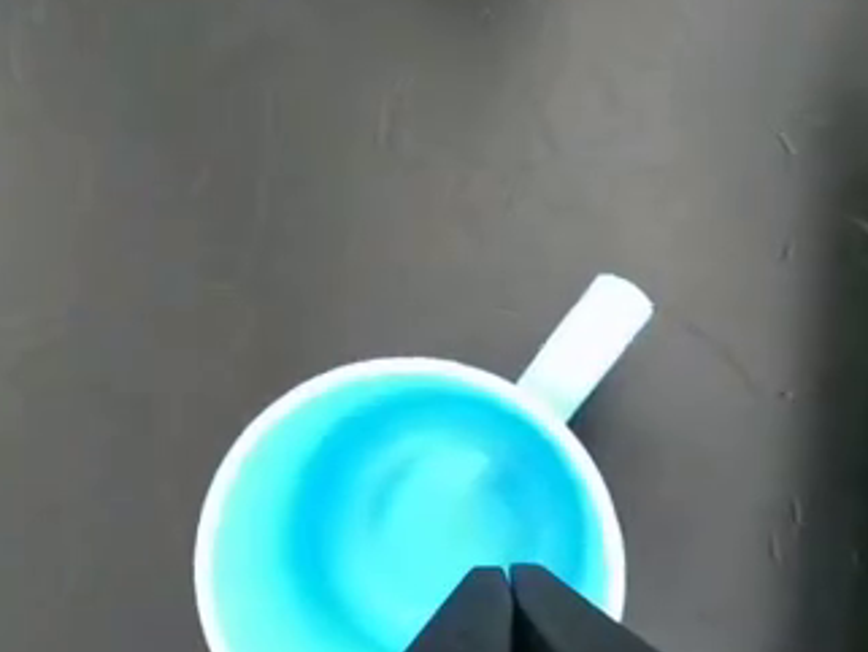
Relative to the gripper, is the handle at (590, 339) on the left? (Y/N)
N
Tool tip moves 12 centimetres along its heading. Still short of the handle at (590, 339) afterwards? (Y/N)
N
